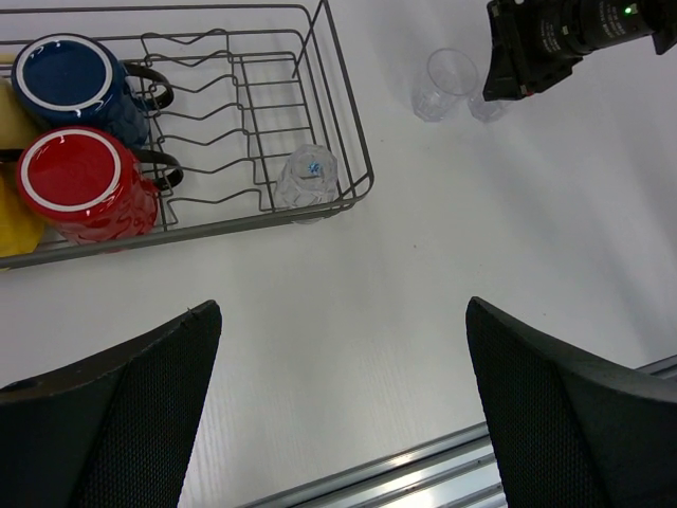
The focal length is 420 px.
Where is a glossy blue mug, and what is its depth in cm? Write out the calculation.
Position in the image: (69, 79)
Opposite edges: (71, 124), (108, 51)
Size in pixels = sqrt((108 - 71)**2 + (124 - 51)**2) = 82 px
True size ~ 7.0 cm
Depth = focal length * true size / size in pixels = 420 * 7.0 / 82 = 35.9 cm
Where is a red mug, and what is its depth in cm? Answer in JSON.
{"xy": [80, 180], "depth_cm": 31.7}
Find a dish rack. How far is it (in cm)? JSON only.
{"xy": [255, 71], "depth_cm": 49.3}
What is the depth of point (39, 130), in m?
0.366
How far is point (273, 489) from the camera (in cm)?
39.3
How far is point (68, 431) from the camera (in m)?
0.070
